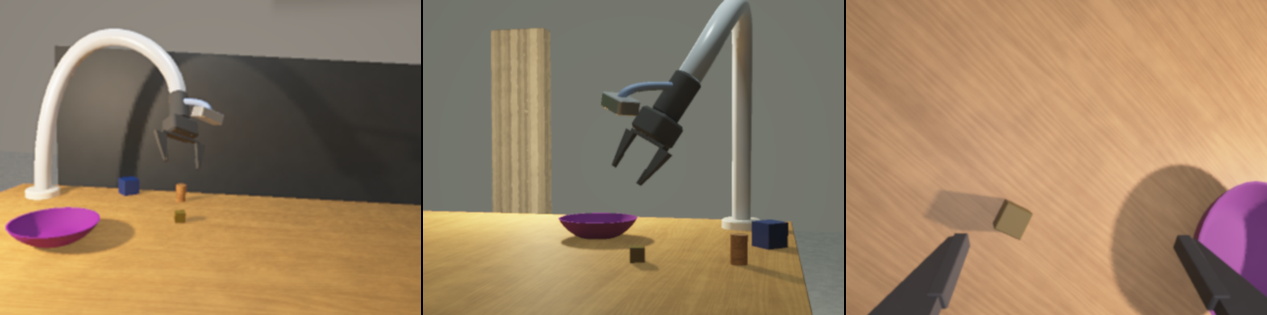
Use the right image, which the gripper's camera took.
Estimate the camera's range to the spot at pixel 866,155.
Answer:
210 millimeters
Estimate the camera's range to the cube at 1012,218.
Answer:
219 millimeters
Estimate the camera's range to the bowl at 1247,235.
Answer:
329 millimeters
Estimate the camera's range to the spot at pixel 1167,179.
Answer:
300 millimeters
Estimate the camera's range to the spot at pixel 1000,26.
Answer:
247 millimeters
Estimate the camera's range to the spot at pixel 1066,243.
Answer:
260 millimeters
